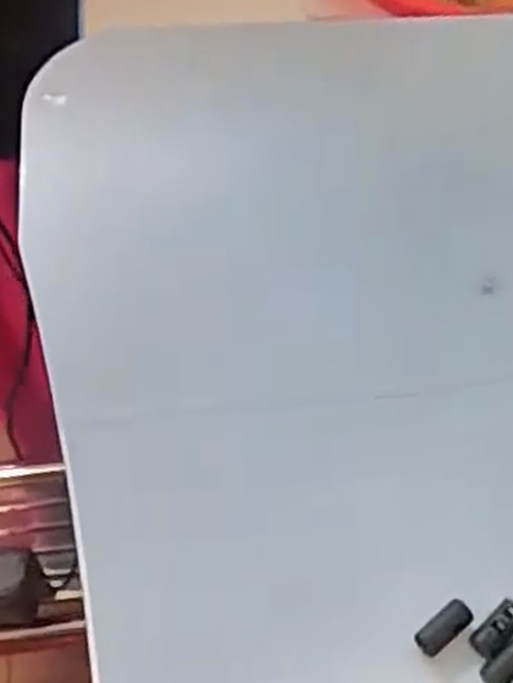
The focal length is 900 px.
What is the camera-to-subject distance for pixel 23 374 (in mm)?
859

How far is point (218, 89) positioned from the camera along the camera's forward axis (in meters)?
0.394

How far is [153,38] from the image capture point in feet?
1.363

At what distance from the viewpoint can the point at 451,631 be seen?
0.846 ft

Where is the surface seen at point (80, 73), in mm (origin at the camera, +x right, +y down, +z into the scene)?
(-75, -114, 413)

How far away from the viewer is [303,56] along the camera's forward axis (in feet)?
1.305

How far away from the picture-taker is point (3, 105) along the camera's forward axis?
741 mm

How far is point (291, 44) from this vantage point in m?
0.403

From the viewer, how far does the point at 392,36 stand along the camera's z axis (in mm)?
406

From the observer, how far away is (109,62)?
0.415 metres

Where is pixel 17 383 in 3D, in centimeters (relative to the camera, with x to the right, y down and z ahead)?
(-22.3, 4.2, 86.8)
